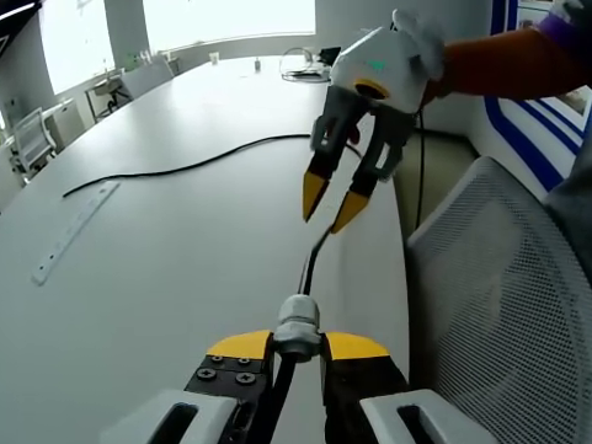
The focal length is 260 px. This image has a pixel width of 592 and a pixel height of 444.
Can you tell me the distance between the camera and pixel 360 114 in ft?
0.72

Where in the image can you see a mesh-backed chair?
(500,289)

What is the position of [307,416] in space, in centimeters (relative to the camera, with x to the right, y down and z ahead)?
(1.0, 18.2, 19.4)

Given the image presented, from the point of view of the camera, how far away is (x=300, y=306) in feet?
0.39

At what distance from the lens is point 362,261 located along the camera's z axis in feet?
1.06

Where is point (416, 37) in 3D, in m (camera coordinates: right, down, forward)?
(0.083, -0.126, 0.131)

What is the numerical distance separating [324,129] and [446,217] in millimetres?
183

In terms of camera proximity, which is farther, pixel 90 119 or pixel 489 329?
pixel 90 119

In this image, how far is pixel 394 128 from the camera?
206 mm

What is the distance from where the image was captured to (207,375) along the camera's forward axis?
7.2 centimetres

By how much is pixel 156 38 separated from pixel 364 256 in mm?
3169

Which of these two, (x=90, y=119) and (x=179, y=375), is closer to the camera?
(x=179, y=375)

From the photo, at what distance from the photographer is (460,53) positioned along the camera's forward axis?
19.9cm

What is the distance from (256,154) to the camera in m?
0.53

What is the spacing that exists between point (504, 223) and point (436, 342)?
145 millimetres

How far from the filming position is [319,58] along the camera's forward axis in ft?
4.81

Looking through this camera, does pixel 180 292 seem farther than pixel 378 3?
No

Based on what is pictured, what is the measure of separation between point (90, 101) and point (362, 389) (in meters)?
3.71
